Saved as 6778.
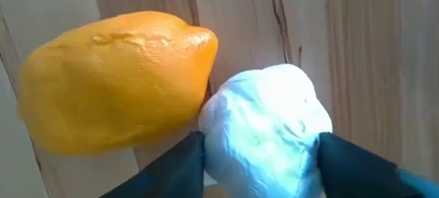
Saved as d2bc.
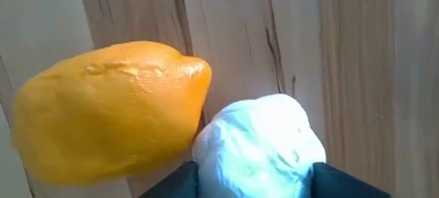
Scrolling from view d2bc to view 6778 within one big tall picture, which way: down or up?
Down.
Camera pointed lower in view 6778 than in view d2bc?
Yes.
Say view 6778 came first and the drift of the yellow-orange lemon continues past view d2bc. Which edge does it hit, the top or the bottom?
The bottom.
